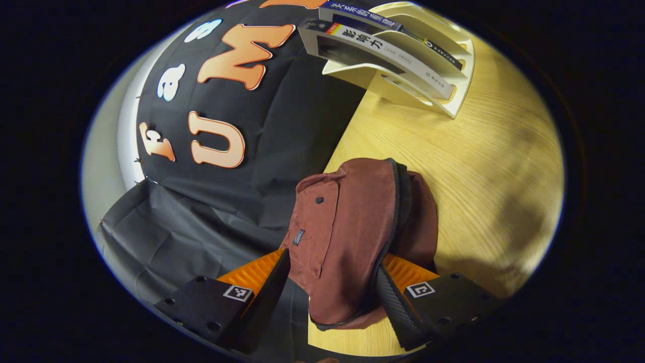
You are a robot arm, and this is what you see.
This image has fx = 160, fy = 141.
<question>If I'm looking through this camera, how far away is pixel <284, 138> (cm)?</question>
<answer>65 cm</answer>
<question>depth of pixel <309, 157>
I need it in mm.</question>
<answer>739 mm</answer>
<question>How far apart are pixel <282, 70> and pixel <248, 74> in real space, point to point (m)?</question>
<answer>0.13 m</answer>
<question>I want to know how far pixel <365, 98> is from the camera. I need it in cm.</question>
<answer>56 cm</answer>
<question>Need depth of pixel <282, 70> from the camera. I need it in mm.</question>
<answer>445 mm</answer>
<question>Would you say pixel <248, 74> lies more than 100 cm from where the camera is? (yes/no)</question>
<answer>no</answer>
